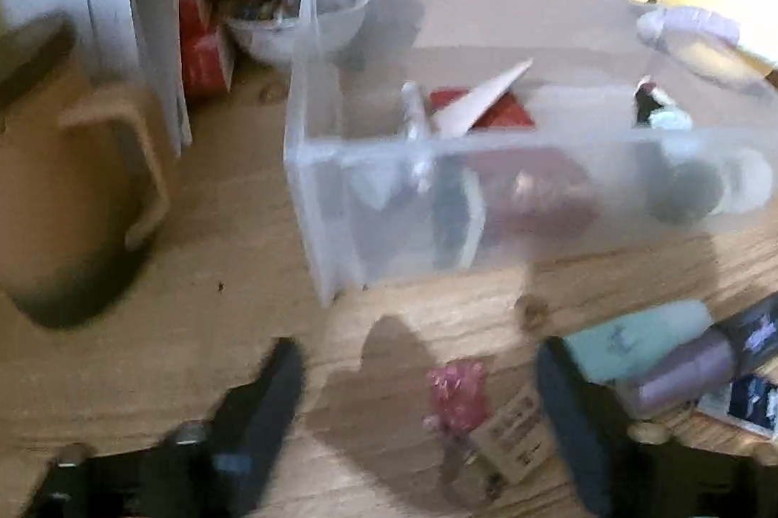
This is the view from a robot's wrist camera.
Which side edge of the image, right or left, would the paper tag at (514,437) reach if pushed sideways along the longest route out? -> Left
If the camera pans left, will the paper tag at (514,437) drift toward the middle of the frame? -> No
